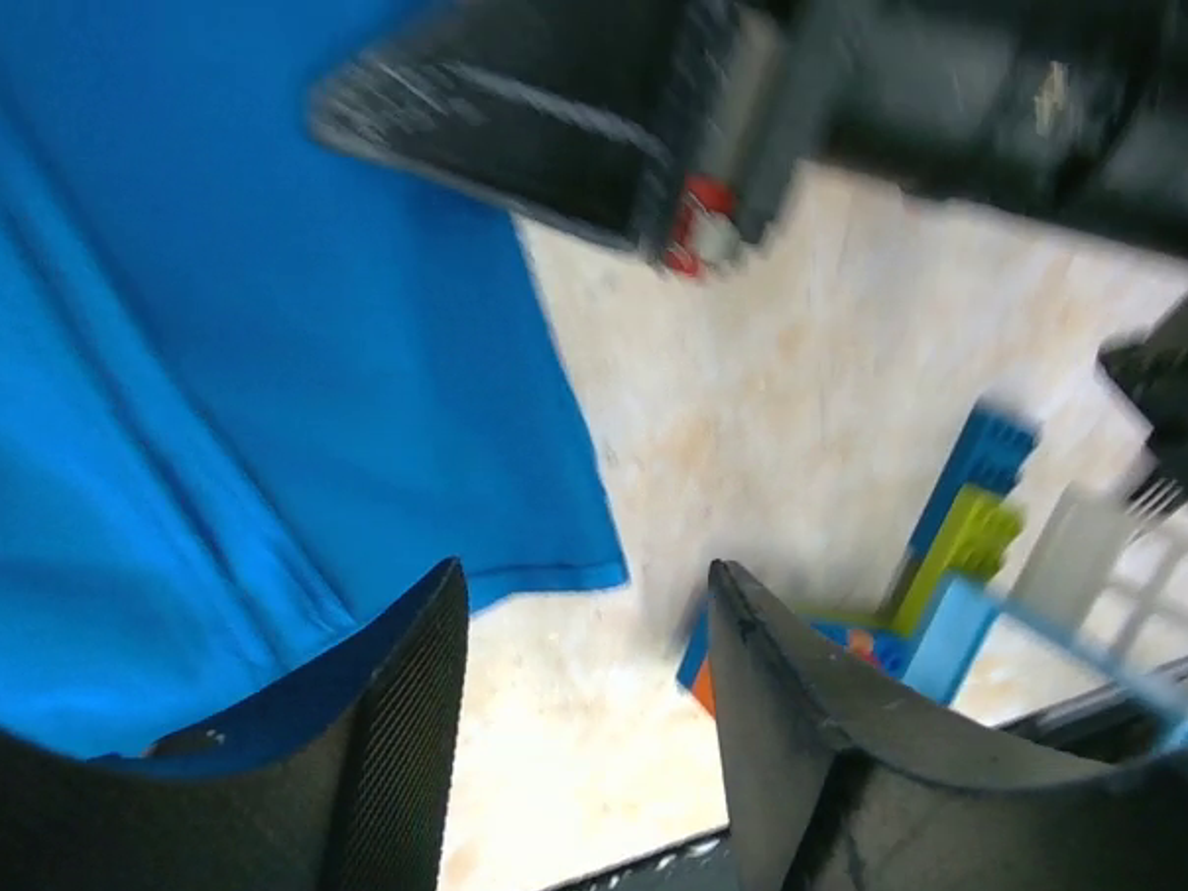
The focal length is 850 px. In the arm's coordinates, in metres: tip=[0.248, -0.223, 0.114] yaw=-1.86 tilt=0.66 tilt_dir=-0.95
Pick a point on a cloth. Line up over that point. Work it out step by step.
Cloth: pixel (154, 388)
Going straight down, the gripper lands at: (433, 424)
Gap right in the image ~ -0.067 m
Gap up in the image ~ 0.018 m
Image right, in the arm's axes = (cos(yaw), sin(yaw)) = (cos(-1.86), sin(-1.86)) = (-0.285, -0.958)
Image up, in the arm's axes = (-sin(yaw), cos(yaw)) = (0.958, -0.285)
Move = gap right * image right + gap up * image up = -0.067 * (-0.285, -0.958) + 0.018 * (0.958, -0.285) = (0.036, 0.059) m
Goal = tip + move = (0.248, -0.223) + (0.036, 0.059) = (0.284, -0.164) m
Distance to move = sqrt(0.036**2 + 0.059**2) = 0.069 m
Lined up before moving (within 0.02 m)? 0.069 >= 0.02, so no
